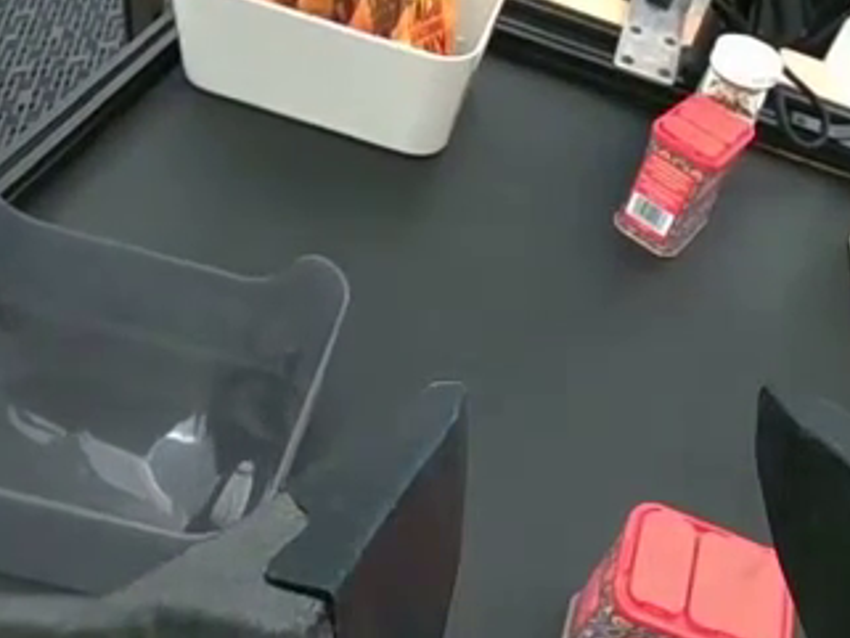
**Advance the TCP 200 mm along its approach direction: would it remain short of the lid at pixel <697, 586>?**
nope

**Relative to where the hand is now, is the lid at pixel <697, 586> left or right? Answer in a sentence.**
Relative to the gripper, the lid at pixel <697, 586> is on the right.

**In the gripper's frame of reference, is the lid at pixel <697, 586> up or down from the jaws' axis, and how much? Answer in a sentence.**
The up/down offset of the lid at pixel <697, 586> from the tool axis, in the end effector's frame, is 150 mm down.

